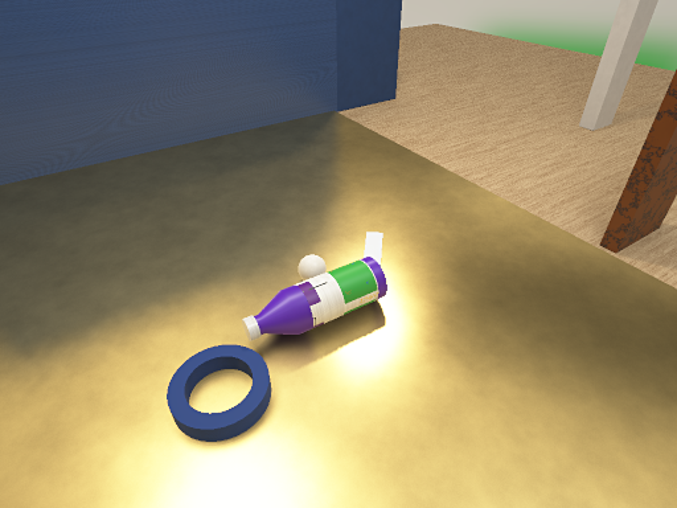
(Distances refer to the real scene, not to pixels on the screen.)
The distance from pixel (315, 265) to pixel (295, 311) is 113 mm.
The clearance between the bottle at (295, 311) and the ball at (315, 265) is 23 mm.
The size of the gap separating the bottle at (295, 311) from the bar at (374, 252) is 40 mm.
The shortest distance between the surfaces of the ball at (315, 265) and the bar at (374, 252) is 64 mm.
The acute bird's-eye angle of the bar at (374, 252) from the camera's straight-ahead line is 7°.
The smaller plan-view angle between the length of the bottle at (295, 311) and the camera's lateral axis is 31°.
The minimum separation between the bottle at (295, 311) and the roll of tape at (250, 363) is 10 mm.
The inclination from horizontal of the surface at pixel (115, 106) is 90°.
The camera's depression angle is 37°.
